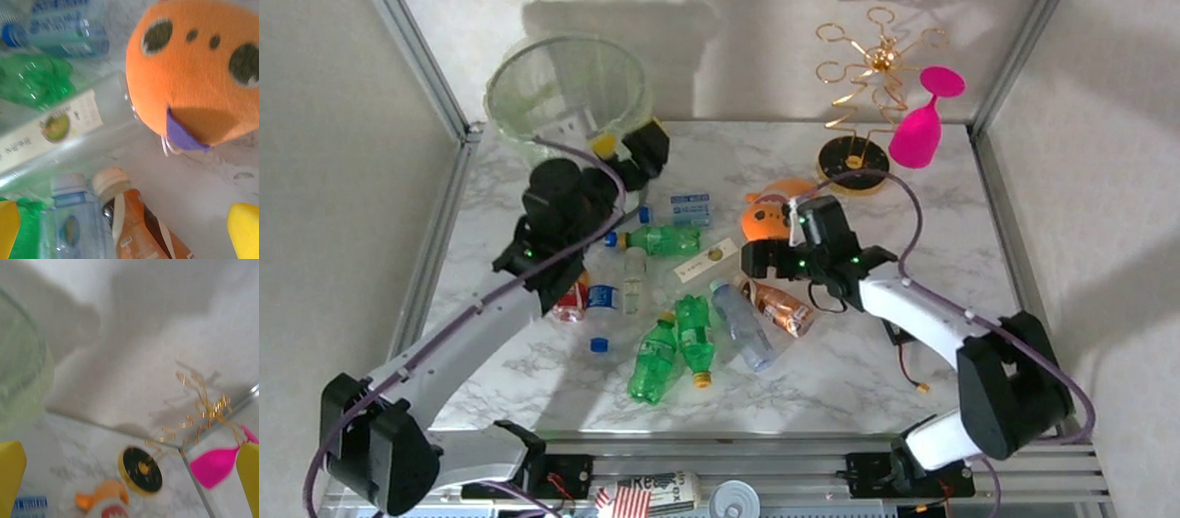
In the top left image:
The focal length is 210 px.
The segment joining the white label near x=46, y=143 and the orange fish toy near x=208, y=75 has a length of 5 inches.
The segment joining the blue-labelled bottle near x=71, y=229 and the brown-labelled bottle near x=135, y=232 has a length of 2 inches.
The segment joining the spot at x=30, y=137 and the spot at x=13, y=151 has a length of 1 inch.
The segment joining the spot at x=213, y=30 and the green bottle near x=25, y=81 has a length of 7 inches.
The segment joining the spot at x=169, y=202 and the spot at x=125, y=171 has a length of 2 inches.
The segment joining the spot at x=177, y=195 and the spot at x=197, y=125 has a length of 4 inches.
